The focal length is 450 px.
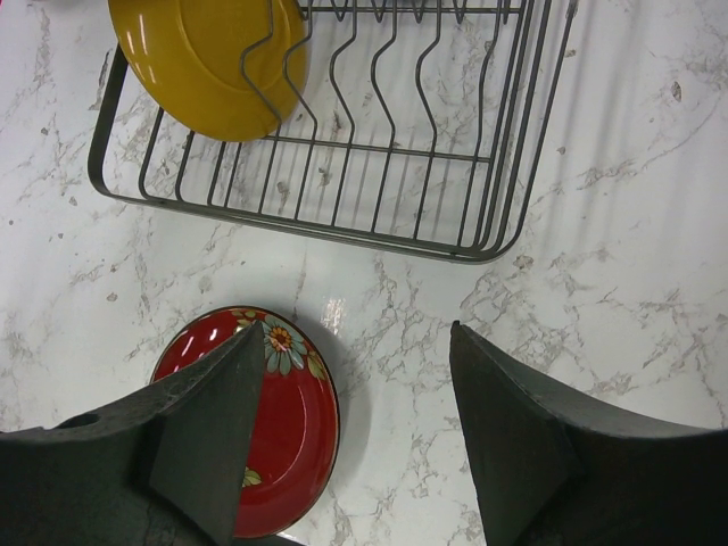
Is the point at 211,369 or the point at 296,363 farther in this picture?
the point at 296,363

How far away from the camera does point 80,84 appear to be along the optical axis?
42.6 cm

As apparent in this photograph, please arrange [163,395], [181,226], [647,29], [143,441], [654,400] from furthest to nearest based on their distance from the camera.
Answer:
[181,226], [647,29], [654,400], [163,395], [143,441]

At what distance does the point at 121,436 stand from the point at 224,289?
30.6 centimetres

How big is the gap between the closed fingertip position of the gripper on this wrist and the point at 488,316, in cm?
17.9

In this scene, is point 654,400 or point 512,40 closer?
point 654,400

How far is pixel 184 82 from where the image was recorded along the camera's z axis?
278 mm

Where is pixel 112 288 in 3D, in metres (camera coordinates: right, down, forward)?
(-0.218, 0.013, 0.386)

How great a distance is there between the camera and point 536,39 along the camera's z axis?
321 mm

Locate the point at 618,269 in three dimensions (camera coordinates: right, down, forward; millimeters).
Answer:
(167, -3, 288)

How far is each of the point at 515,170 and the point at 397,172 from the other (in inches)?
3.33

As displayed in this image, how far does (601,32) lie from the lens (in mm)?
310

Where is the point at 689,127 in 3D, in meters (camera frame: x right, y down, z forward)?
(0.215, -0.096, 0.288)

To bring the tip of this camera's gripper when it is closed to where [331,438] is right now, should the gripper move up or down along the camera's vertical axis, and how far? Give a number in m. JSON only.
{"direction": "down", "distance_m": 0.086}

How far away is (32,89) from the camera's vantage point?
1.447 feet

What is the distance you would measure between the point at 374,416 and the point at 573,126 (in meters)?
0.25

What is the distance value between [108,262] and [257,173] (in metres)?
0.16

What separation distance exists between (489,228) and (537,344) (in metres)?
0.09

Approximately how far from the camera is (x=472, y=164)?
0.32 metres

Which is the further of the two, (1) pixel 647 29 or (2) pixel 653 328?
(1) pixel 647 29

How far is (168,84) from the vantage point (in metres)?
0.27

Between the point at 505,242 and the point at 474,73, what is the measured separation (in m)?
0.13

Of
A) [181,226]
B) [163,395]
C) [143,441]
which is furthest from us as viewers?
[181,226]

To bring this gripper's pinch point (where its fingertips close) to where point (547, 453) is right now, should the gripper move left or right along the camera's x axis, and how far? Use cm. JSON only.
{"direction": "right", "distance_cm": 3.2}

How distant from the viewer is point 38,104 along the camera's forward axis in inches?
17.19

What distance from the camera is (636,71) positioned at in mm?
301

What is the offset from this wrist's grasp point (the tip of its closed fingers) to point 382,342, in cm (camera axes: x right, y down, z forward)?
(1.7, 2.9, 17.1)
